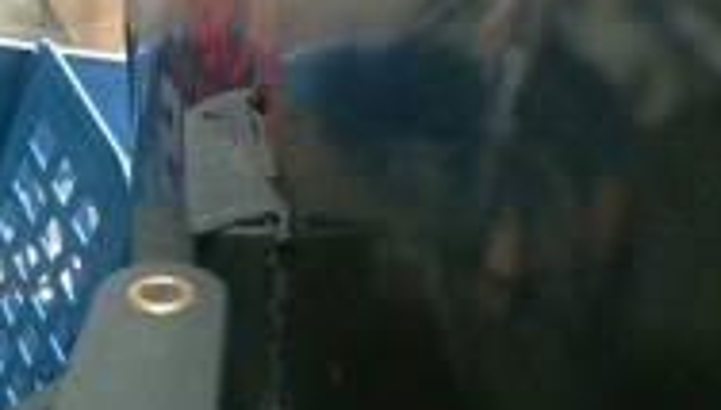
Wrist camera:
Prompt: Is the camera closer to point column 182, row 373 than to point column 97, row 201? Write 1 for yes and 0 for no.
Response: 1

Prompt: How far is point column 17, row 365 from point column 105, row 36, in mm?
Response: 1849 millimetres

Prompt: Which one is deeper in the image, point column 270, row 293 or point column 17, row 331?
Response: point column 17, row 331

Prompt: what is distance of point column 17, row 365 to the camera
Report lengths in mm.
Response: Somewhere near 276 millimetres.

